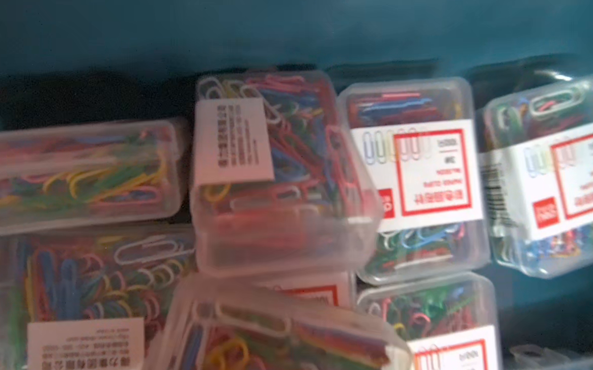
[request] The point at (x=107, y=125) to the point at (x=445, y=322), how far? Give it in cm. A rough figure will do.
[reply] 12 cm
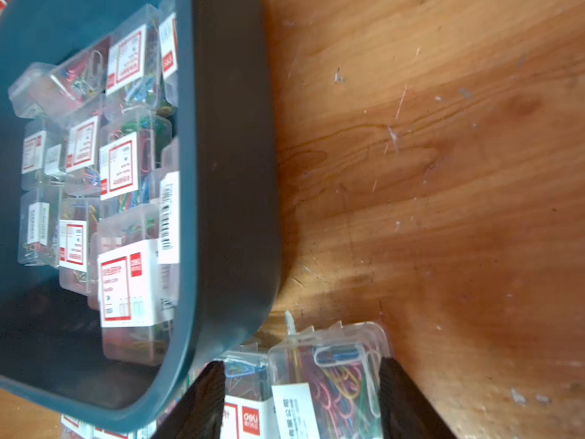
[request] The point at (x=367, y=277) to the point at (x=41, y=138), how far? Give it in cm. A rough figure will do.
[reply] 35 cm
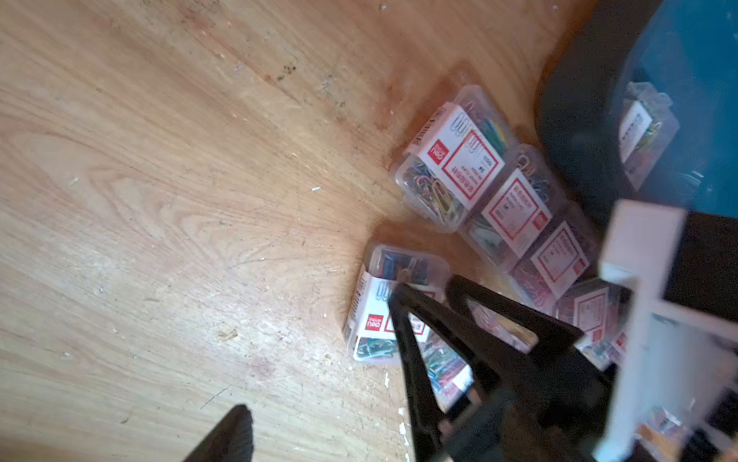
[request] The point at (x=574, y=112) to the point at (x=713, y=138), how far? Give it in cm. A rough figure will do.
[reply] 21 cm
